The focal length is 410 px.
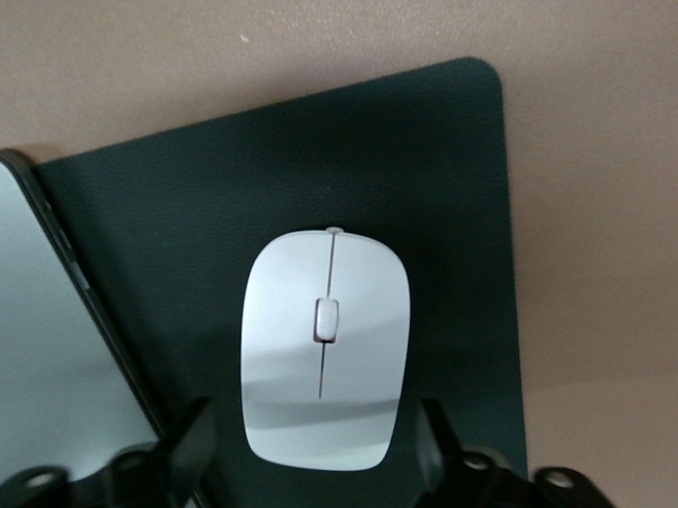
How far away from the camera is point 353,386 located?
162 millimetres

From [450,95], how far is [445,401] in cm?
12.5

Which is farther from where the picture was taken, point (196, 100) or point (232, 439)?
point (232, 439)

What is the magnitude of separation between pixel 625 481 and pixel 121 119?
268mm

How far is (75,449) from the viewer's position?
18.2 cm

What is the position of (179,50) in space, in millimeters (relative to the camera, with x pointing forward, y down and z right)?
(124, -63, -49)

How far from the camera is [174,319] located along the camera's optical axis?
163mm

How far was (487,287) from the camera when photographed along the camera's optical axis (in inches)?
6.04

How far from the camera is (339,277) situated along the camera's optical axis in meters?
0.142

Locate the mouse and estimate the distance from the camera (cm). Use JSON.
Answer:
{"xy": [323, 348], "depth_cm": 15.3}

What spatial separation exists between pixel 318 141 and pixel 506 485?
0.368 ft

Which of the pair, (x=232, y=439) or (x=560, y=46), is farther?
(x=232, y=439)

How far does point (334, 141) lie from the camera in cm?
13.3

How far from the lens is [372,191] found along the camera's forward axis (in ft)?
0.457

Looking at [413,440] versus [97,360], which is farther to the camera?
[413,440]

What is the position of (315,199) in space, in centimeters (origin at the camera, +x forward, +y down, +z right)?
(14.1, -2.0, -0.9)

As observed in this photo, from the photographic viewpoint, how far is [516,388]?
17.4cm
